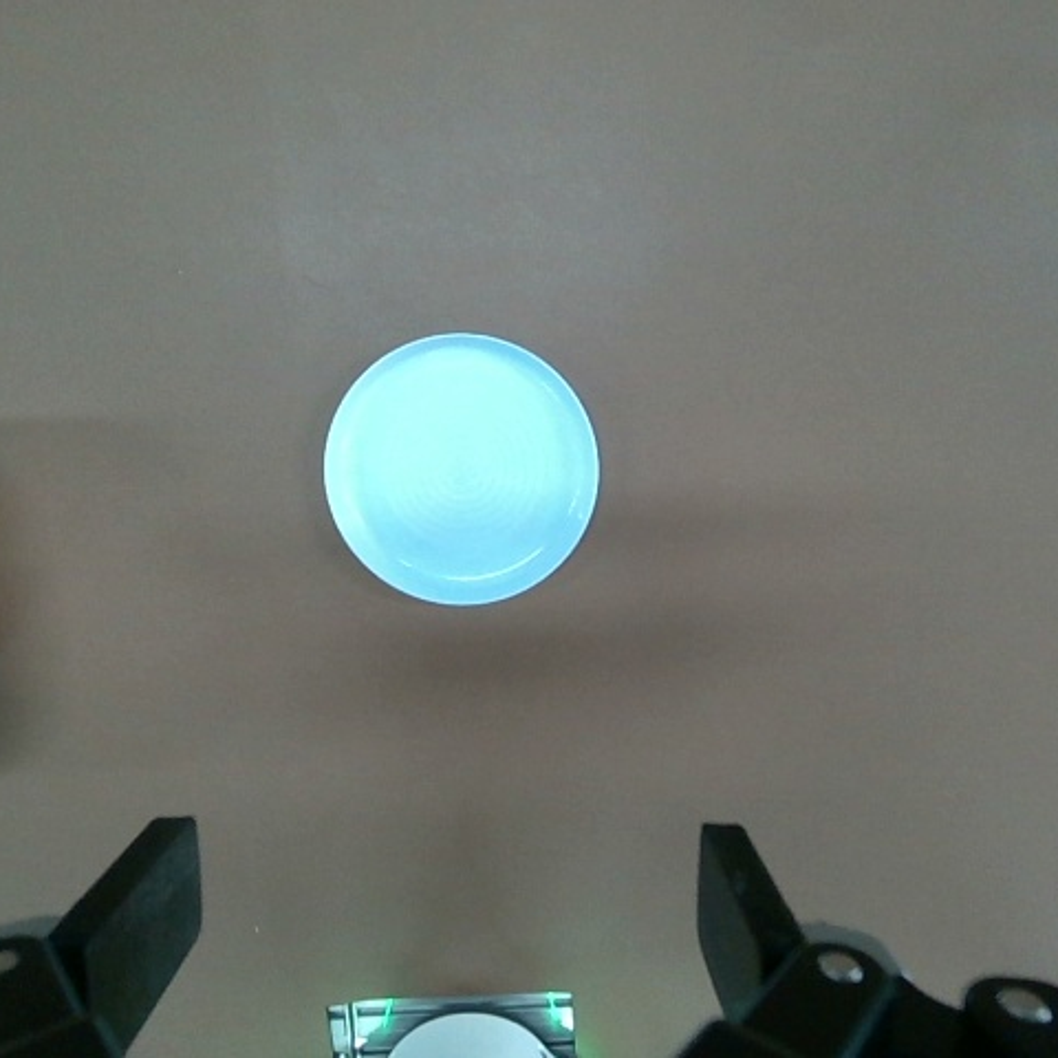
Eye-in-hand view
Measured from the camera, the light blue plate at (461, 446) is 58 cm away.
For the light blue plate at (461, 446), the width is 18 cm.
